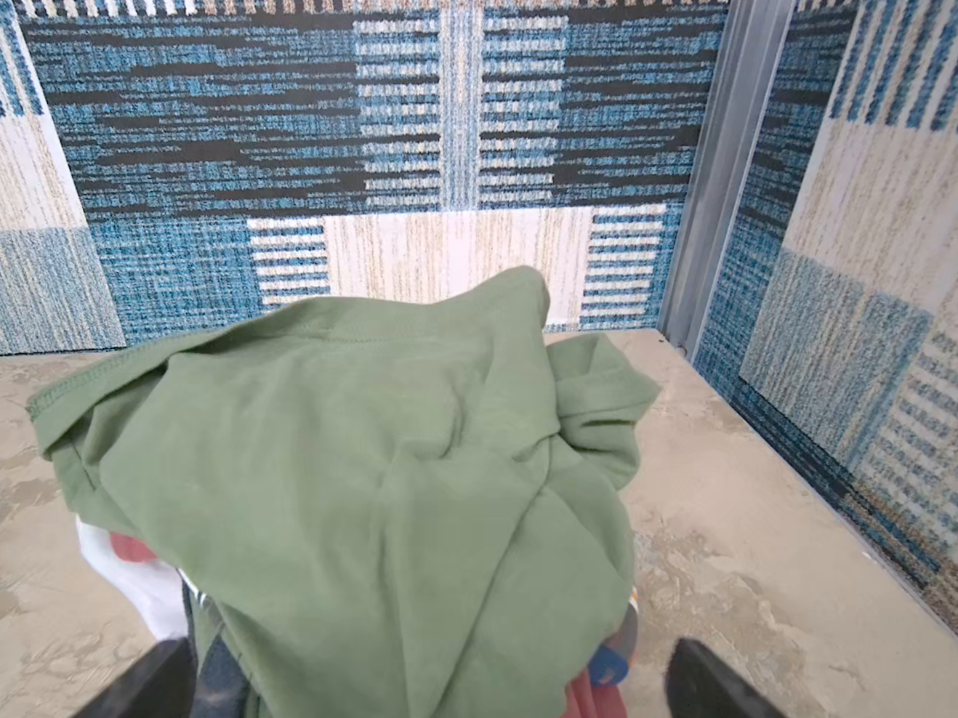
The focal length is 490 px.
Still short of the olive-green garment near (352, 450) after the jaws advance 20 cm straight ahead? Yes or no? no
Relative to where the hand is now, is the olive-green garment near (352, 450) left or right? left
